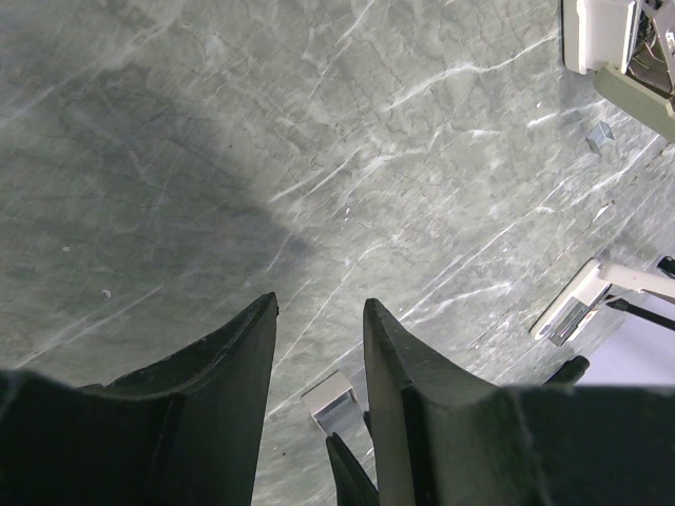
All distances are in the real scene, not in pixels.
Prompt: The spot at x=373, y=47 to the spot at x=216, y=433, how far?
Response: 12.6 cm.

Prompt: The spot at x=402, y=264 to the spot at x=16, y=297, how far?
Response: 17.0 cm.

Prompt: The spot at x=113, y=203 to the spot at x=573, y=267, how far?
Response: 42.0 cm.

Prompt: how about the spot at x=642, y=85, is it farther than 40 cm from the camera
Response: No.

Prompt: Could you estimate how far the spot at x=216, y=433 is from the camera?
Response: 7.6 cm.

Prompt: Tell me the distance from the camera to the spot at x=113, y=203.
Response: 12.1 cm.

Prompt: Ranking the spot at x=402, y=264 and the spot at x=573, y=267 by distance from the camera, which comes out farther?
Response: The spot at x=573, y=267.

Prompt: What distance separates the spot at x=373, y=47 from the camera?
Response: 13.9 cm.

